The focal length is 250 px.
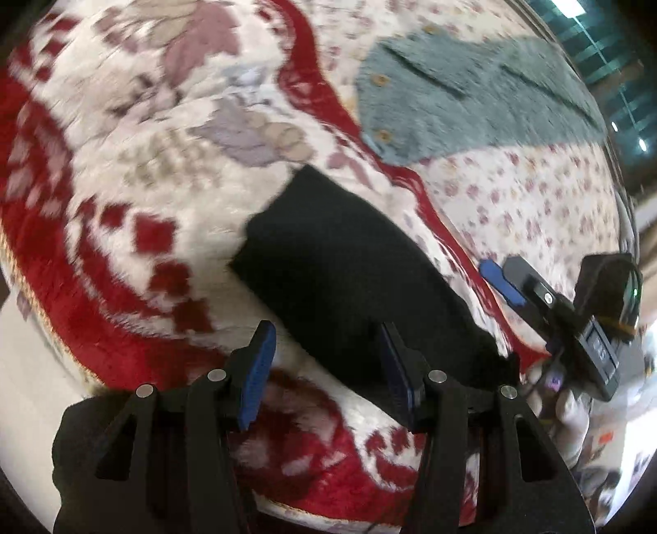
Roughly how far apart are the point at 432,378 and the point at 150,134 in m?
0.25

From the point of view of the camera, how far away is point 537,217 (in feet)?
1.47

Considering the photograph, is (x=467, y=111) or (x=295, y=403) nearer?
(x=295, y=403)

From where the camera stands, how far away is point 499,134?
1.226ft

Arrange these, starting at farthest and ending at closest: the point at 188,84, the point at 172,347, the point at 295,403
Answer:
the point at 188,84 > the point at 295,403 > the point at 172,347

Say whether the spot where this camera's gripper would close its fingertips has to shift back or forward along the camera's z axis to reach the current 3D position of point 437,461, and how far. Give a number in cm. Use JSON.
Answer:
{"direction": "back", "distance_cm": 8.7}

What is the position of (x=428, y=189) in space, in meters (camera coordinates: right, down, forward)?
(0.203, -0.156, 0.453)

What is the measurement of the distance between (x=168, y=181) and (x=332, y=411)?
0.19 meters

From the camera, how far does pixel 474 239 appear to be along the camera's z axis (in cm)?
47.6

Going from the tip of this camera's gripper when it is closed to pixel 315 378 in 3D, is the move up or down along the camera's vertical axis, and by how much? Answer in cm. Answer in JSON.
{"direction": "down", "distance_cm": 3.2}

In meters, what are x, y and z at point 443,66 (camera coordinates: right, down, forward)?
(0.223, -0.381, 0.323)

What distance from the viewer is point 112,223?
113 mm

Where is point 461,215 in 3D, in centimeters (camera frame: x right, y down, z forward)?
(28.1, -10.9, 46.1)

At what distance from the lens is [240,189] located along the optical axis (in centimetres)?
17.8

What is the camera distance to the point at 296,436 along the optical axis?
0.13 metres

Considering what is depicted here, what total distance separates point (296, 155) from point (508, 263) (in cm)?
21.5

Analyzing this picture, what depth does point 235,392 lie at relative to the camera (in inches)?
2.78

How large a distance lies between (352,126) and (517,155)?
1.238ft

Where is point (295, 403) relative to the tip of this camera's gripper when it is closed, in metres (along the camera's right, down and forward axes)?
(-0.017, 0.044, 0.002)

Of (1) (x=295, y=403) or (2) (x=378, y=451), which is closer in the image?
(1) (x=295, y=403)

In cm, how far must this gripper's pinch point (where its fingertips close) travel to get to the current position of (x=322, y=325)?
1.8

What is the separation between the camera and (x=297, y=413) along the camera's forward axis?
0.13 meters

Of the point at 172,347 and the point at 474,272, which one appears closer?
the point at 172,347

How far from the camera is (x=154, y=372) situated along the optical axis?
10.2 cm

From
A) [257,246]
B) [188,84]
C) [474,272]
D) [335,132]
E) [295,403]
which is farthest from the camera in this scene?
[474,272]

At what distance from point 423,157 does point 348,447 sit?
1.478ft
